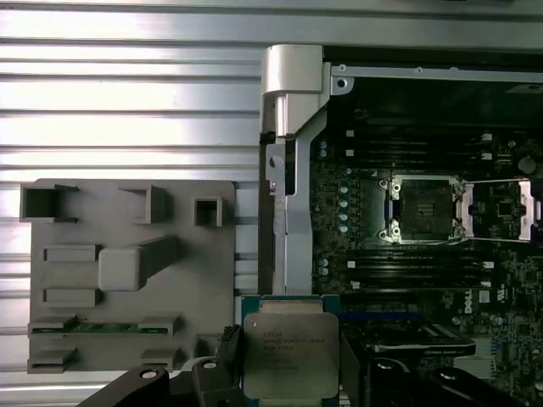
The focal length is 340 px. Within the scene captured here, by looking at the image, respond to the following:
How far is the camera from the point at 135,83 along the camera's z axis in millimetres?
373

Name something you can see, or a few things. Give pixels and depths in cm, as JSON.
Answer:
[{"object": "grey fixture block", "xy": [128, 271], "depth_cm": 22.7}, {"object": "cpu", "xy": [290, 340], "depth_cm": 15.0}]

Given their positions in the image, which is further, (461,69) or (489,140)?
(489,140)

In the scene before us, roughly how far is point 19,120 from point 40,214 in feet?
0.376

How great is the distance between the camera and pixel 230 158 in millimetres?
377

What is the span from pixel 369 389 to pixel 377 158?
295 mm

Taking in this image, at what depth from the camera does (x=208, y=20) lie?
0.377 m

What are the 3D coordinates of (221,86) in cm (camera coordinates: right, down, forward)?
(-5.5, -13.7, 37.6)

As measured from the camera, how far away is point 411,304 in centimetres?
36.3

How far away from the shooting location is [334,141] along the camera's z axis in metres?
0.361

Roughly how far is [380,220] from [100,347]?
0.333 meters

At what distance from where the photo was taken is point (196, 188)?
1.210 feet

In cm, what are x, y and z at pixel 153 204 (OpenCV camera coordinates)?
(-11.7, -0.3, 33.4)

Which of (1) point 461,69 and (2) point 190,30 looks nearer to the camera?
(1) point 461,69

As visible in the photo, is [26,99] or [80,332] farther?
[26,99]

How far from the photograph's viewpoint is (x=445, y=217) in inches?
14.29

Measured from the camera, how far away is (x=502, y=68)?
0.707 ft

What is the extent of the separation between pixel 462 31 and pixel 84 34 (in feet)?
1.415
